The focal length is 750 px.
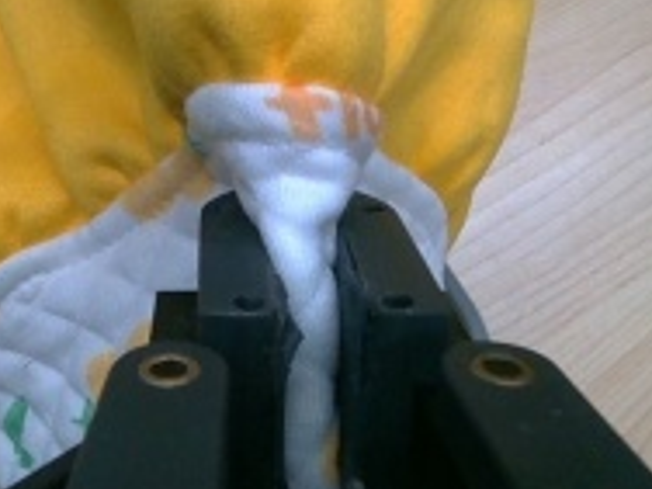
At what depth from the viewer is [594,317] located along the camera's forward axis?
0.307 m

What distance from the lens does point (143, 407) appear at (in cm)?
6.5

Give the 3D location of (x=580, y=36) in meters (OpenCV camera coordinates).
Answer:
(0.112, -0.094, 0.352)

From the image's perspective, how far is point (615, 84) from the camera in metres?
0.345

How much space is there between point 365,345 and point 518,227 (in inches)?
9.86

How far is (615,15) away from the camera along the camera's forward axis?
357mm

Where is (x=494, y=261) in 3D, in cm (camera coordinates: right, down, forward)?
(6.5, 0.6, 31.2)

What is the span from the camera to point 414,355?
0.079 m

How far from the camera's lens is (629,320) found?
1.011 ft

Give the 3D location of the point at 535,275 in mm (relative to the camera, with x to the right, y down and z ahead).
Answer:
(81, 12, 311)

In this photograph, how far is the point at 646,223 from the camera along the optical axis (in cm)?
32.3

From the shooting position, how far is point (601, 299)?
0.310m

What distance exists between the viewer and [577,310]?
1.009ft
